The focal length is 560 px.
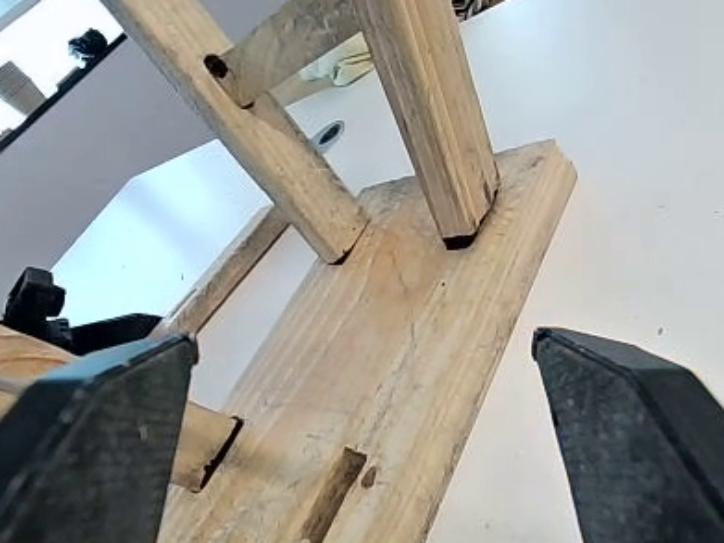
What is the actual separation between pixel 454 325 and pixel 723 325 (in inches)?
3.48

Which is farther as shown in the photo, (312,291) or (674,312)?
(312,291)

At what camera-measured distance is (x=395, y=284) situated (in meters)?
0.266

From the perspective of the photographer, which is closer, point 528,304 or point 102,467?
point 102,467

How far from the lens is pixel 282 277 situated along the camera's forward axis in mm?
407

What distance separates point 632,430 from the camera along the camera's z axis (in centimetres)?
6.8

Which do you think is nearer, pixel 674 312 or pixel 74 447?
pixel 74 447

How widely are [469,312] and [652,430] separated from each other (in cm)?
15.9

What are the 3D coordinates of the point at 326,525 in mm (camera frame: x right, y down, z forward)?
(-12, 87, 186)

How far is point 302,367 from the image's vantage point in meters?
0.265

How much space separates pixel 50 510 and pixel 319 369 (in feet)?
0.654

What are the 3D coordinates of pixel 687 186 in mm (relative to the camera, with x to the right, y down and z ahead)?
(128, -33, 228)

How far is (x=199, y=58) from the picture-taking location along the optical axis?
0.272 metres

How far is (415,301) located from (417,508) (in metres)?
0.093

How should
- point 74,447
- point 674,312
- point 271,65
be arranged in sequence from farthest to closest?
point 271,65 > point 674,312 > point 74,447

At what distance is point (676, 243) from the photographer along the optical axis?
211mm

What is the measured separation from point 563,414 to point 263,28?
21.9 cm

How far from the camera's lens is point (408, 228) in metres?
0.294

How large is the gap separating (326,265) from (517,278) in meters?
0.124

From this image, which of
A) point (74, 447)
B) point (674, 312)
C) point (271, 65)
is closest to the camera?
point (74, 447)

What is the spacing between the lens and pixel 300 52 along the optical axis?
24.7 centimetres

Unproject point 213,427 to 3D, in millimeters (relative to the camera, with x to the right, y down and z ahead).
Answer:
(-68, 71, 251)

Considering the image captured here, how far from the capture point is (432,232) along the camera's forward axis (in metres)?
0.277
